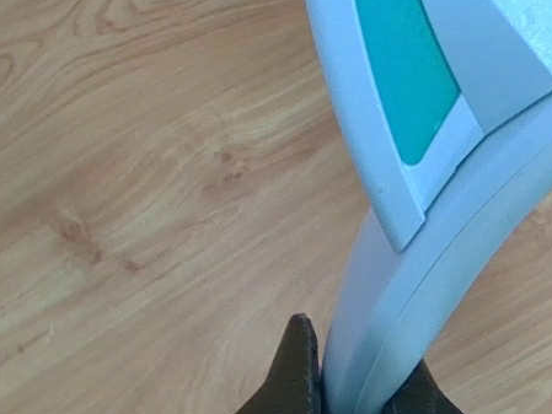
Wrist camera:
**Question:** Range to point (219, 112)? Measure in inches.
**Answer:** 16.9 in or so.

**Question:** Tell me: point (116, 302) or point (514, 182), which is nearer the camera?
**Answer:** Point (514, 182) is in front.

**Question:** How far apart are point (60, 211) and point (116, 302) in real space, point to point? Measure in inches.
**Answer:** Approximately 2.2 in.

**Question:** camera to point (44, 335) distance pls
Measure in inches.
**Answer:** That's 17.6 in.

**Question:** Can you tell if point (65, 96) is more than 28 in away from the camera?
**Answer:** No.

